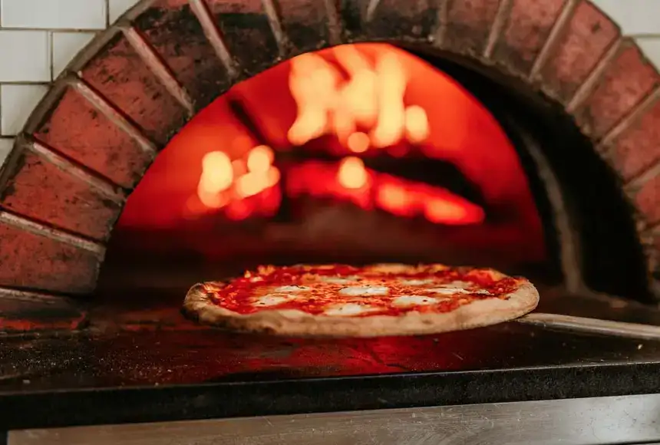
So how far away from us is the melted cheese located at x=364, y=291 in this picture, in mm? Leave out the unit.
975
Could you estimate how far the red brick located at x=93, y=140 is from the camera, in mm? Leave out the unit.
935
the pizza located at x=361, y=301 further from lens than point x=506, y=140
no
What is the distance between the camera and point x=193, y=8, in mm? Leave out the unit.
939
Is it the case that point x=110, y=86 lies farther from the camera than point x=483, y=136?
no
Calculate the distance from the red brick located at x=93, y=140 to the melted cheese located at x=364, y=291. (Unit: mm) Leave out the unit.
281
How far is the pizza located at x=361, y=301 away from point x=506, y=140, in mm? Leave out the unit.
314
